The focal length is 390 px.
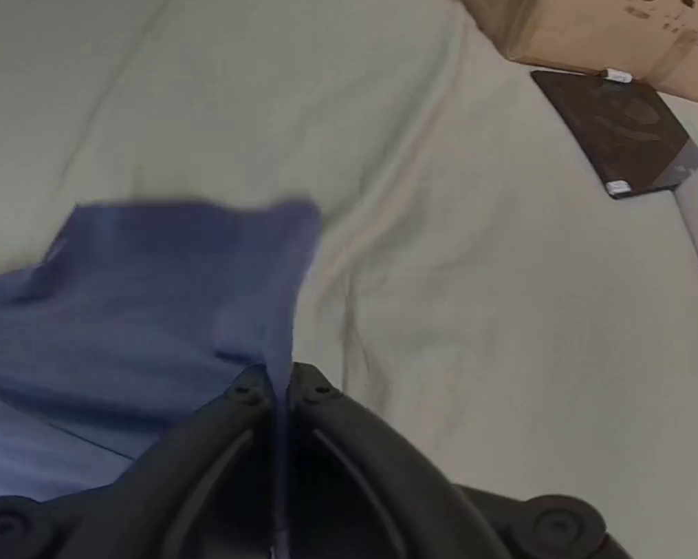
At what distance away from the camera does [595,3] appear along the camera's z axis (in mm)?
283

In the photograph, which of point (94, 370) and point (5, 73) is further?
point (5, 73)

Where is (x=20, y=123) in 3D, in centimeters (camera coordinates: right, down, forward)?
(-27.5, -12.2, 22.9)

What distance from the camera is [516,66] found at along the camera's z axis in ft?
1.144

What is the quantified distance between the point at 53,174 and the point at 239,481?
0.268m

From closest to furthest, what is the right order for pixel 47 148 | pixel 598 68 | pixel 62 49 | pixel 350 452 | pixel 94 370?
pixel 350 452 → pixel 94 370 → pixel 47 148 → pixel 62 49 → pixel 598 68

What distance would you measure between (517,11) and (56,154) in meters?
0.450

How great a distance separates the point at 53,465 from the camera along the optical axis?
0.156m

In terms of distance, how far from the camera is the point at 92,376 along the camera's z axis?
174mm

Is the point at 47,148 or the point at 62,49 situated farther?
the point at 62,49

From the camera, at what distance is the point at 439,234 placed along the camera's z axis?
25.8 centimetres

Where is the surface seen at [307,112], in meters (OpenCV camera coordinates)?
(-0.029, -0.125, 0.275)

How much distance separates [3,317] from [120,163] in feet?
0.443

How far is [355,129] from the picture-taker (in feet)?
0.907

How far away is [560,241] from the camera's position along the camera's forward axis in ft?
0.900

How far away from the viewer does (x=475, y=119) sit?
0.996 feet

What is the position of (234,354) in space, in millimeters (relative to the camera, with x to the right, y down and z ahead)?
(-56, 39, 191)

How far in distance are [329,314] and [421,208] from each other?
3.85 inches

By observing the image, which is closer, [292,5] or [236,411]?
[236,411]

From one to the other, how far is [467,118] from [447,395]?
0.716ft

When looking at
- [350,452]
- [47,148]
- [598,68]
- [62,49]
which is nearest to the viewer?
[350,452]

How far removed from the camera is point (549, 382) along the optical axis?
236mm
